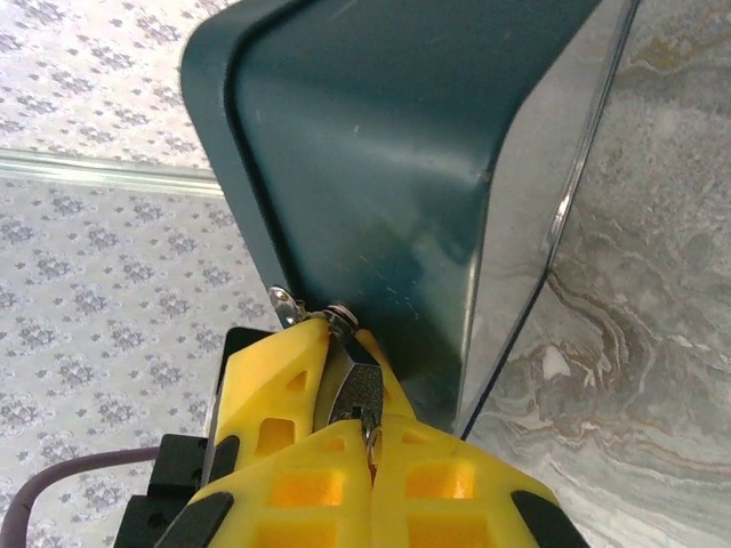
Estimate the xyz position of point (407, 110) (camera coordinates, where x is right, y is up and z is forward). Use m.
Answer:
(0.006, 0.027, 0.072)

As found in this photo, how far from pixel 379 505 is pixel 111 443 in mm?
739

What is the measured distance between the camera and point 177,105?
658 mm

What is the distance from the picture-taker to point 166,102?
65.0cm

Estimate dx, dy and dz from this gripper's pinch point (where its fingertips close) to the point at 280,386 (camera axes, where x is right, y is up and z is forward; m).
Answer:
(-0.023, 0.007, 0.021)

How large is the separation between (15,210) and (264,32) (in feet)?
2.813

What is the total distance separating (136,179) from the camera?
2.582 feet

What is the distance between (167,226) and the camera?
79.0 centimetres

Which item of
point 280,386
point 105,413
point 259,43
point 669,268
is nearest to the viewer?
point 259,43

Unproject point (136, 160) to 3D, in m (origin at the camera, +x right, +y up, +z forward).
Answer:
(-0.407, 0.199, 0.780)

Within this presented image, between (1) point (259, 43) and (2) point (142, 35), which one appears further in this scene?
(2) point (142, 35)

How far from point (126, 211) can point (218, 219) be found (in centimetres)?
15.6

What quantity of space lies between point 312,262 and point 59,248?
789mm

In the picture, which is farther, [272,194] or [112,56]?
[112,56]

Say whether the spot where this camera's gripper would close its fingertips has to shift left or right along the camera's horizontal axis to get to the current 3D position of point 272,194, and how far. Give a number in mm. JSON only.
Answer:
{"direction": "left", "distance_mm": 23}

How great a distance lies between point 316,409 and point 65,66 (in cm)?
68.2

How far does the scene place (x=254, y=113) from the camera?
88mm

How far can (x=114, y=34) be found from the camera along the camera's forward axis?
53.8cm

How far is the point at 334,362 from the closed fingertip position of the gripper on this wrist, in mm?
26

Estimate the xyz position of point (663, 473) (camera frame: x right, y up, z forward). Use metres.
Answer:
(0.116, -0.079, 0.174)

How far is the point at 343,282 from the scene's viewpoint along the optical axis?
115mm

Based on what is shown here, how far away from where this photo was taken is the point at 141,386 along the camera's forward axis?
69.1 cm

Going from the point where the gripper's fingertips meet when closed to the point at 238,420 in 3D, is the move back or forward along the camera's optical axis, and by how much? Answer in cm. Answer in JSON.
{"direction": "forward", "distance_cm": 1.8}

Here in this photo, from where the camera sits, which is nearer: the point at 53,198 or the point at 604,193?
the point at 604,193

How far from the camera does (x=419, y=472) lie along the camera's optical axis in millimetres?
71

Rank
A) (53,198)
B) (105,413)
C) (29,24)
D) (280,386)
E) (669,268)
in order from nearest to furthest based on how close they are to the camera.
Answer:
(280,386), (669,268), (29,24), (105,413), (53,198)

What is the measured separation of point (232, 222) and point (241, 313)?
0.576 ft
